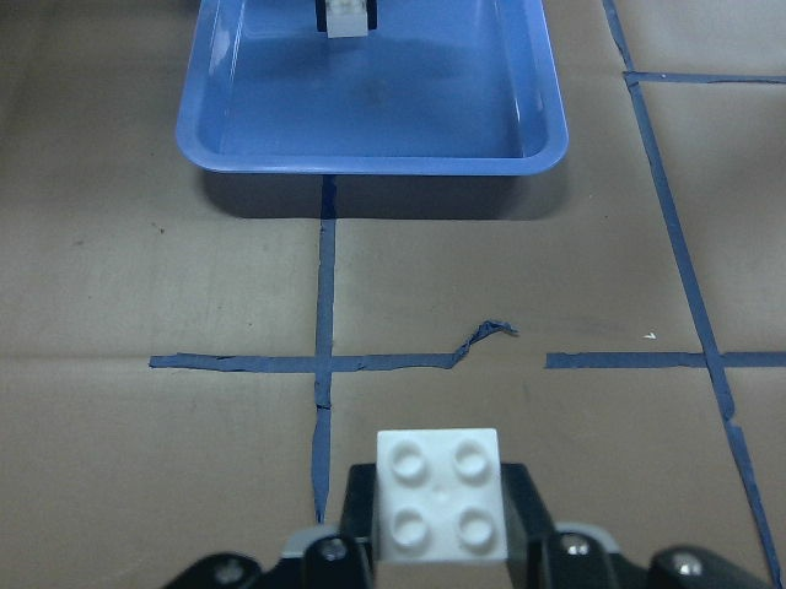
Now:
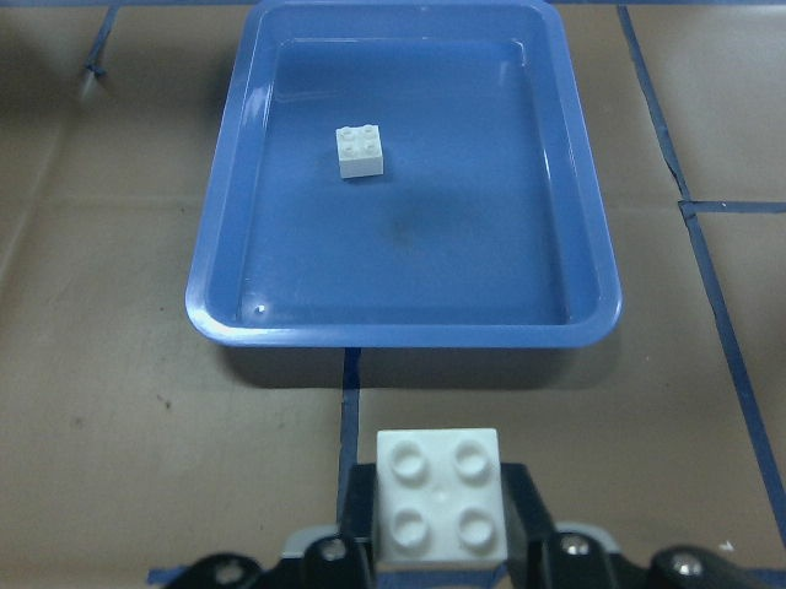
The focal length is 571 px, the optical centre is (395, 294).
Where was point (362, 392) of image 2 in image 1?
[339, 221]
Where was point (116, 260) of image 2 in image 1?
[107, 113]
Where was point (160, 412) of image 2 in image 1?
[155, 237]
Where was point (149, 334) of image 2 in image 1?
[141, 174]
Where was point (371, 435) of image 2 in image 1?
[346, 254]
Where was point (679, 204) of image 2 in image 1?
[623, 74]
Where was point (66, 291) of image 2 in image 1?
[62, 138]
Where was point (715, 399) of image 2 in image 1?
[647, 228]
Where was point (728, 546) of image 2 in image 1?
[652, 336]
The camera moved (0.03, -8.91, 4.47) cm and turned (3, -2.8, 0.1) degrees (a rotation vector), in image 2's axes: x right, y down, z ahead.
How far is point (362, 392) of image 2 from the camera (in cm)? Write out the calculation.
In image 1: (339, 221)
Lens distortion: small
Corrected for the turn = (339, 221) rotated by (-3, 2.8, -0.1) degrees = (367, 251)
Disparity in y = 251 − 392 = -141 px
Pixels from centre = 251 − 294 = -43 px
Depth = (focal length × move down − pixels from centre × move ahead) ÷ disparity = (571 × (-8.91) − (-43) × 4.47) ÷ (-141) = (-5087.61 − (-192.21)) ÷ (-141) = -4895.4 ÷ (-141) = 34.7 cm
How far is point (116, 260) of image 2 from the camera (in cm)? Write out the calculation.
In image 1: (107, 113)
Lens distortion: small
Corrected for the turn = (107, 113) rotated by (-3, 2.8, -0.1) degrees = (145, 150)
Disparity in y = 150 − 260 = -110 px
Pixels from centre = 150 − 294 = -144 px
Depth = (focal length × move down − pixels from centre × move ahead) ÷ disparity = (571 × (-8.91) − (-144) × 4.47) ÷ (-110) = (-5087.61 − (-643.68)) ÷ (-110) = -4443.93 ÷ (-110) = 40.4 cm
